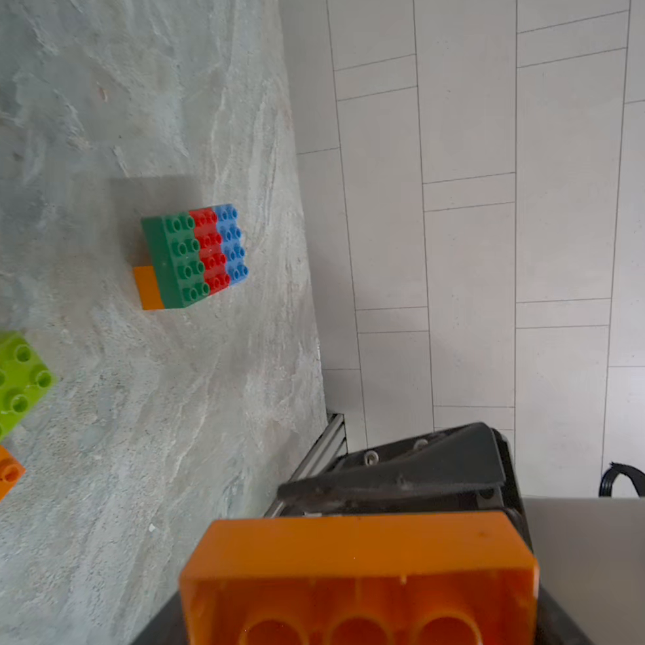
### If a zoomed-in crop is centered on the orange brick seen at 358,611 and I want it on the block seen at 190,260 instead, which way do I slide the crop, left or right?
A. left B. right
A. left

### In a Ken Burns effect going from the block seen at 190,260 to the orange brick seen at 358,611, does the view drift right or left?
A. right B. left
A. right

